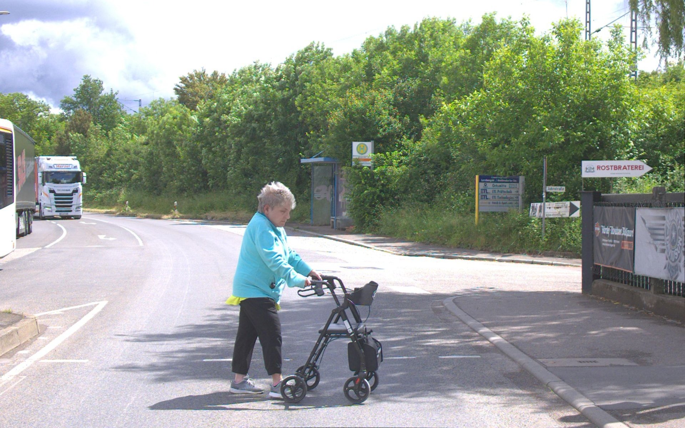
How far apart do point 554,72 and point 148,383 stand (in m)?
28.4

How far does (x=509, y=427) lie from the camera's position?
7.86m

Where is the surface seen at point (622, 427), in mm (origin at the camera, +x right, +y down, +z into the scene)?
(1775, 1361, 7683)

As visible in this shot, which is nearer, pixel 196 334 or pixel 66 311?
pixel 196 334

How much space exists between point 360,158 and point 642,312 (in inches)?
1274

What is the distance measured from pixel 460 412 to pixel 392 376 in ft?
4.95

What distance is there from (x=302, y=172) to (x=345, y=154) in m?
14.9

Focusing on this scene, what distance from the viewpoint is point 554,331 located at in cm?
1265

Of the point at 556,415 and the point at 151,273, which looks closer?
the point at 556,415

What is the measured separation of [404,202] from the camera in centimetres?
4516

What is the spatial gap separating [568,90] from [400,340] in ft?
80.4

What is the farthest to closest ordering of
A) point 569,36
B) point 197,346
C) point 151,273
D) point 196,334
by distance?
point 569,36 > point 151,273 > point 196,334 > point 197,346

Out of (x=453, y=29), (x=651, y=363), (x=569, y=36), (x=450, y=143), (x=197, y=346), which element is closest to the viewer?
(x=651, y=363)

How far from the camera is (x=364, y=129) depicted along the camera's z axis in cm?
4614

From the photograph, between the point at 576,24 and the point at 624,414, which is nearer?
the point at 624,414

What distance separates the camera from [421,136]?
153 feet

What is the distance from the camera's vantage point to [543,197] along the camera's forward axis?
118 ft

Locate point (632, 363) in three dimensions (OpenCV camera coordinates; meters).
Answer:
(2.47, 1.29, 10.34)

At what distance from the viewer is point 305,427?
793 centimetres

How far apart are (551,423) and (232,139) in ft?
229

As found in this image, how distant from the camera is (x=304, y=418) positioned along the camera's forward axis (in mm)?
8251

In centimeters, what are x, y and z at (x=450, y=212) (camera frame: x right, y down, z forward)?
(354, 8, 3936)

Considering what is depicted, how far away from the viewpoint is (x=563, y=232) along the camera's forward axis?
110ft
